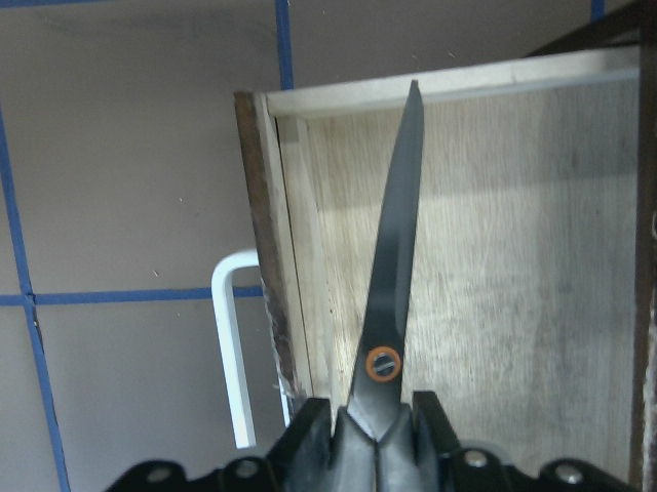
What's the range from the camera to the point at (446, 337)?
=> 10.9 inches
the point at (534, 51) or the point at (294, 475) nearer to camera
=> the point at (294, 475)
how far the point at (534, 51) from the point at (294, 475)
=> 14.4 inches
